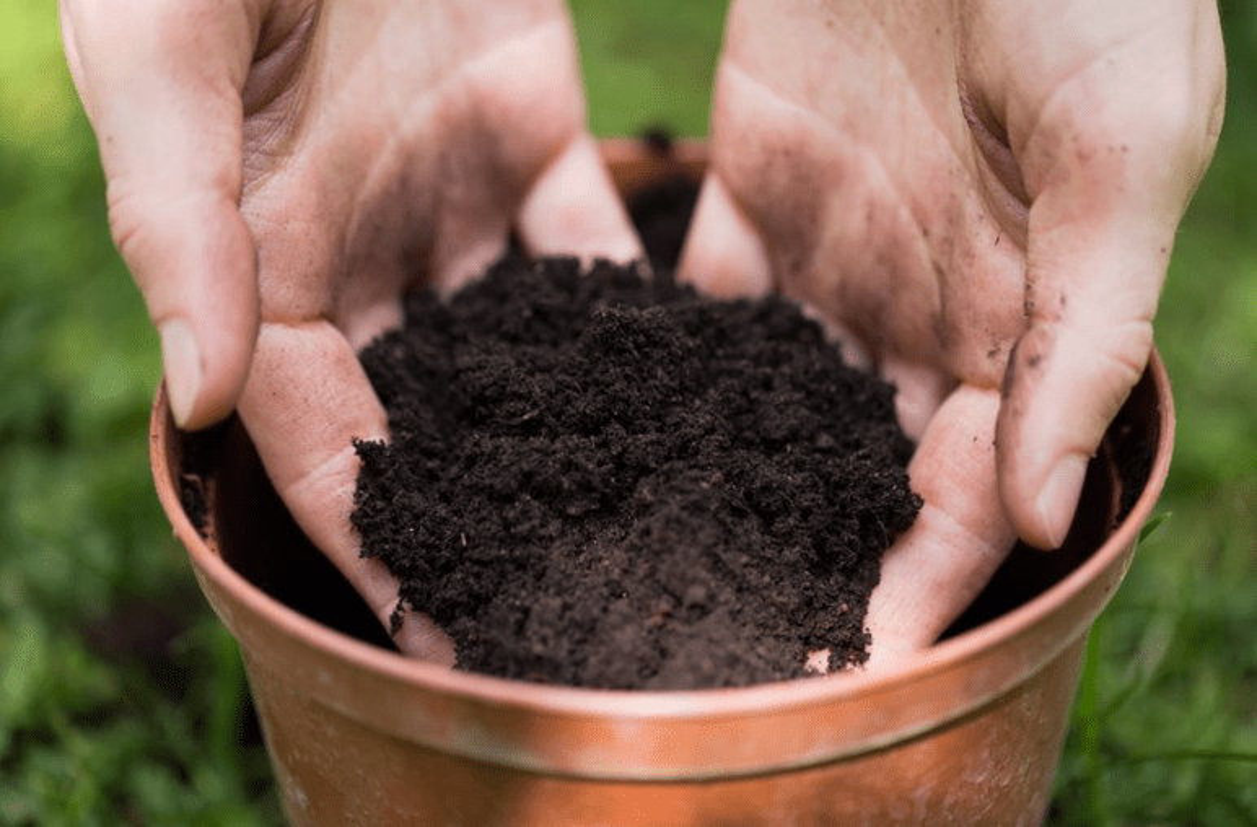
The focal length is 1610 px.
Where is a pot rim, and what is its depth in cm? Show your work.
Position in the image: (679, 702)
Edges: (199, 572), (1086, 621)
Size in pixels = √((1086 − 199)² + (621 − 572)²) = 888 px
Actual size ≈ 17.5 cm
Depth = focal length × actual size ÷ size in pixels = 1610 × 17.5 ÷ 888 = 31.7 cm
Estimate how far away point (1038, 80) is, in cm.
37.2
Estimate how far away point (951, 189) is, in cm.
43.6
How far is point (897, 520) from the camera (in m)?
0.41
